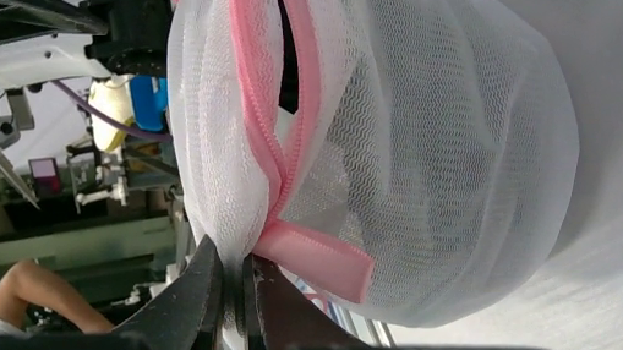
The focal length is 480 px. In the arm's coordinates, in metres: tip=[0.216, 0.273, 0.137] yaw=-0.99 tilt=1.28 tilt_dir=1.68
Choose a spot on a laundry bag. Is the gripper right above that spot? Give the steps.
Laundry bag: pixel (408, 187)
Going straight down, the gripper lands at: (544, 187)
Error right in the picture ≈ 0.010 m, after correcting for the viewing angle (in raw pixels, the point is left of the landing spot)
Error up in the picture ≈ 0.016 m
Picture right, in the arm's axes = (cos(yaw), sin(yaw)) = (cos(-0.99), sin(-0.99)) = (0.549, -0.836)
Picture up, in the arm's axes = (-sin(yaw), cos(yaw)) = (0.836, 0.549)
Move = error right × picture right + error up × picture up = 0.010 × (0.549, -0.836) + 0.016 × (0.836, 0.549) = (0.019, 0.000) m
New position = tip + move = (0.216, 0.273) + (0.019, 0.000) = (0.235, 0.273) m
Distance to move = √(0.019² + 0.000²) = 0.019 m
Lined up (within 0.02 m)? 0.019 < 0.02, so yes
